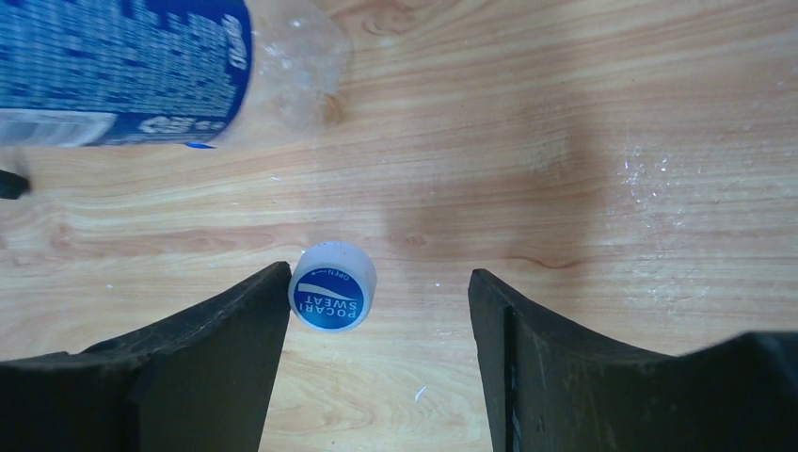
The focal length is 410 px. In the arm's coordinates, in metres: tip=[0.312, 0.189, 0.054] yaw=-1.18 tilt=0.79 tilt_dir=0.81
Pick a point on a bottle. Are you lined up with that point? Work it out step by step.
Bottle: at (195, 72)
Where the gripper would land if lowered vertically: (378, 272)
Error right in the image ~ -0.032 m
Error up in the image ~ 0.065 m
Image right, in the arm's axes = (cos(yaw), sin(yaw)) = (cos(-1.18), sin(-1.18)) = (0.381, -0.925)
Image up, in the arm's axes = (-sin(yaw), cos(yaw)) = (0.925, 0.381)
Move = error right * image right + error up * image up = -0.032 * (0.381, -0.925) + 0.065 * (0.925, 0.381) = (0.048, 0.054) m
Target = tip + move = (0.312, 0.189) + (0.048, 0.054) = (0.360, 0.243) m
Length of the move = sqrt(0.048**2 + 0.054**2) = 0.072 m
Lined up (within 0.02 m)? 0.072 >= 0.02, so no
